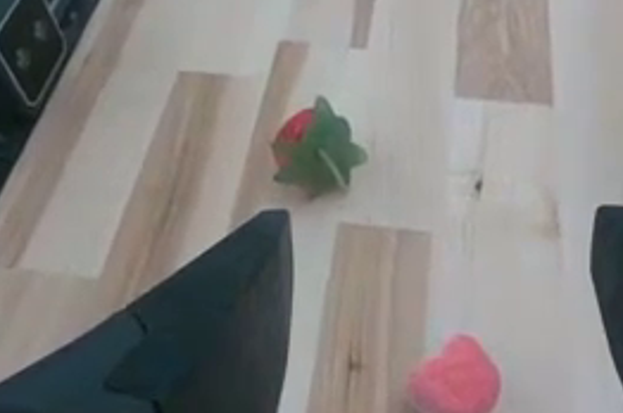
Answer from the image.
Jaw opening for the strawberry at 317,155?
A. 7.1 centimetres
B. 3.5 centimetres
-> B
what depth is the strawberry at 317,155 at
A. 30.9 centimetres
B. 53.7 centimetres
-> A
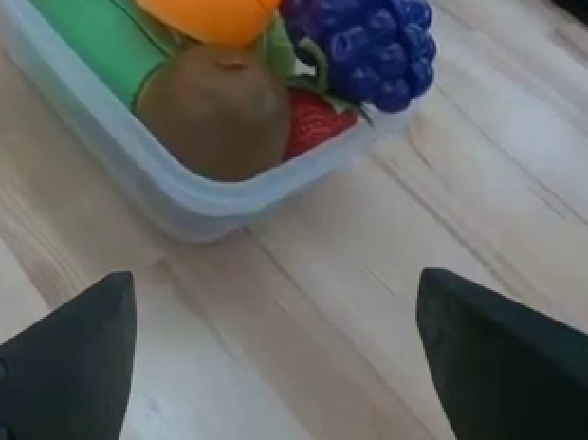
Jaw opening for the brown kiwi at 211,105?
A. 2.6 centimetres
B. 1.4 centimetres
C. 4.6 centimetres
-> C
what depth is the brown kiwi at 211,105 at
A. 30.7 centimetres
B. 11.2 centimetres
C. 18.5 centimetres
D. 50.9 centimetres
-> C
